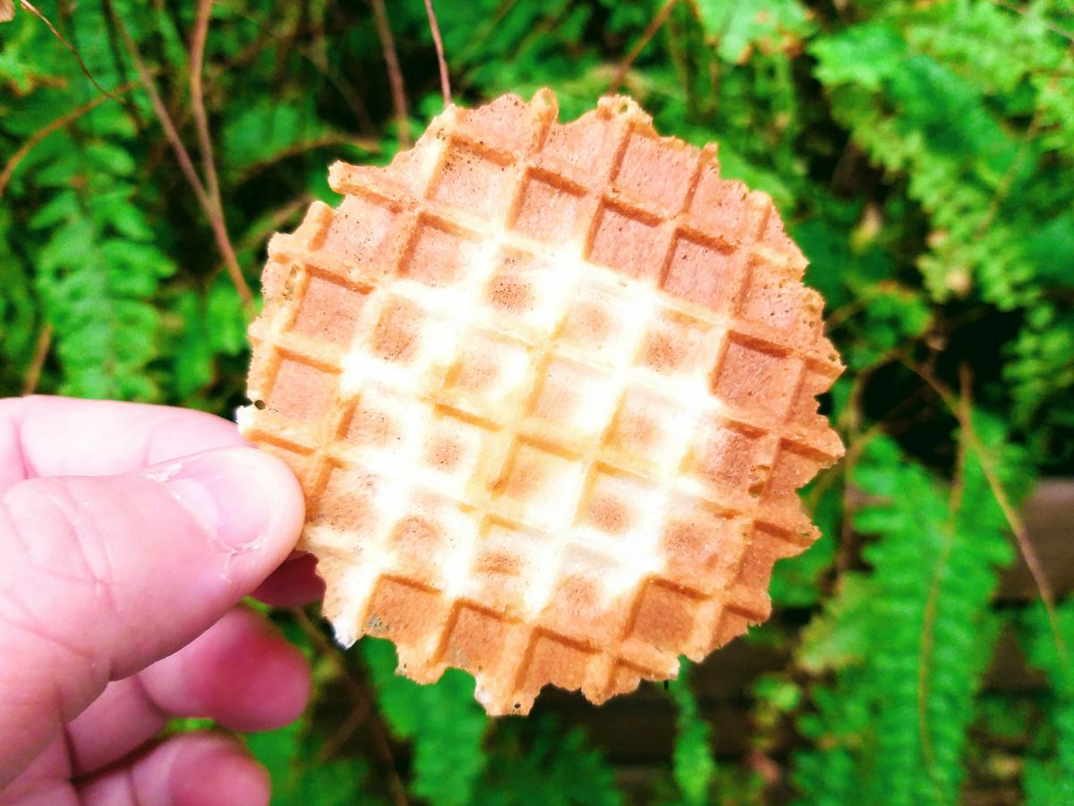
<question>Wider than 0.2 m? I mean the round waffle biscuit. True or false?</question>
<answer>false</answer>
